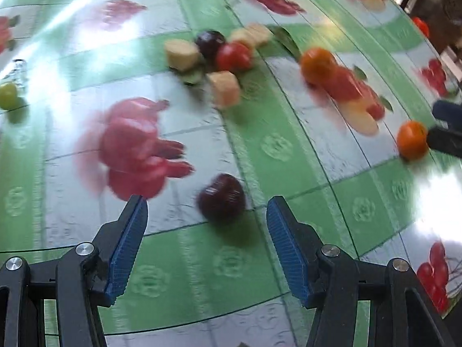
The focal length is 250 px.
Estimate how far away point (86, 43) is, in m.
0.24
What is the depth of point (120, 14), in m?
0.27
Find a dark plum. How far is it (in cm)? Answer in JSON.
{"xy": [224, 201], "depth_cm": 13.8}
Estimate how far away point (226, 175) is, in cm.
14.8
